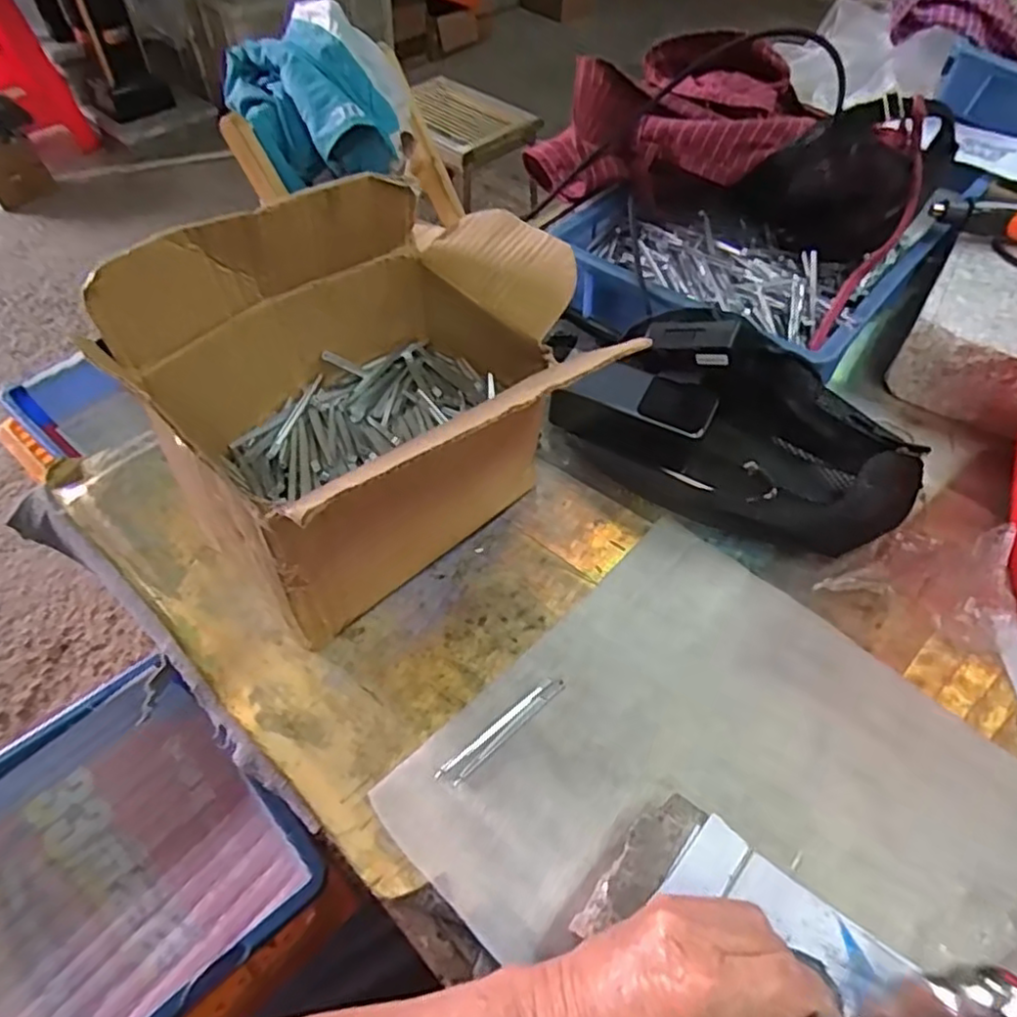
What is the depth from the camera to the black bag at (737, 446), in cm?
54.5
